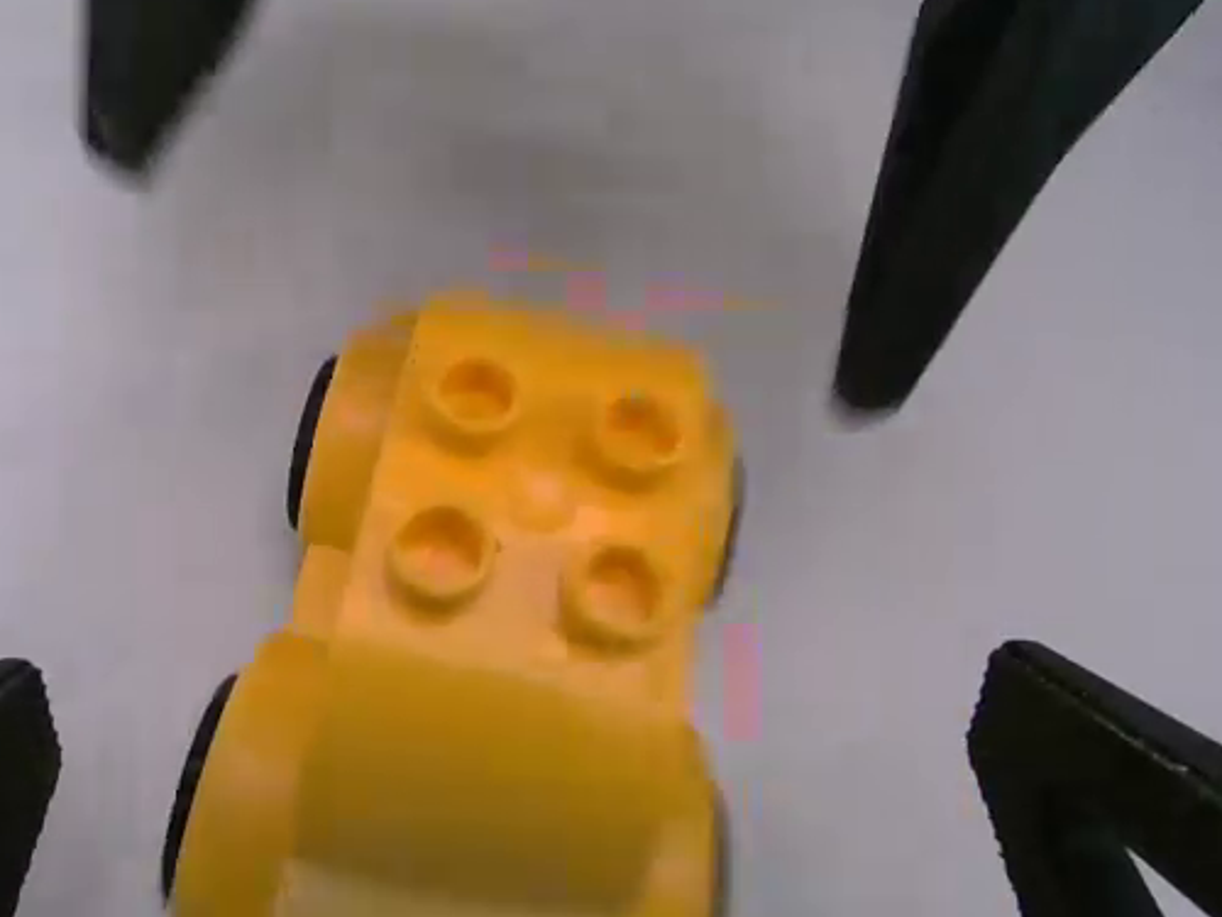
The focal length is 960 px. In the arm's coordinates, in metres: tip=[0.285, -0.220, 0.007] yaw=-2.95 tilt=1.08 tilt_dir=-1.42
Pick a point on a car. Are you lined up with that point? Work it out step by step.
Car: pixel (492, 693)
Where the gripper would land if it went straight down: (514, 705)
Offset right in the image ≈ -0.003 m
Offset up in the image ≈ -0.001 m
Image right, in the arm's axes = (cos(yaw), sin(yaw)) = (cos(-2.95), sin(-2.95)) = (-0.982, -0.190)
Image up, in the arm's axes = (-sin(yaw), cos(yaw)) = (0.190, -0.982)
Move = offset right × image right + offset up × image up = -0.003 × (-0.982, -0.190) + (-0.001) × (0.190, -0.982) = (0.003, 0.002) m
Target = tip + move = (0.285, -0.220) + (0.003, 0.002) = (0.288, -0.218) m
Distance to move = √(0.003² + 0.002²) = 0.004 m
Lined up (within 0.02 m)? 0.004 < 0.02, so yes
